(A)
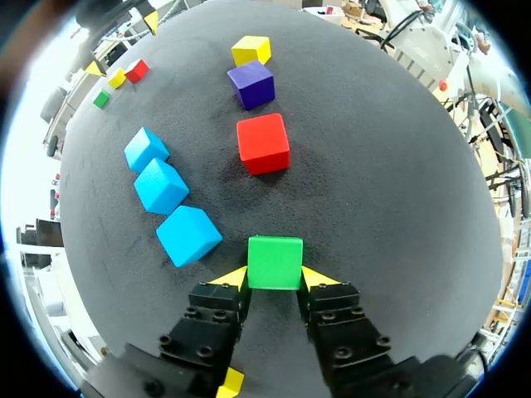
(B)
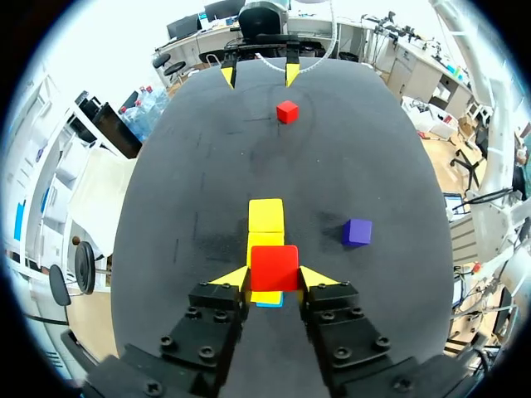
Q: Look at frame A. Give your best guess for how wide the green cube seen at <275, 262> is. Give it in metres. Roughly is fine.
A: 0.03m
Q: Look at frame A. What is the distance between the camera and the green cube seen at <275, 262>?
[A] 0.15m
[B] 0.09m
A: [B] 0.09m
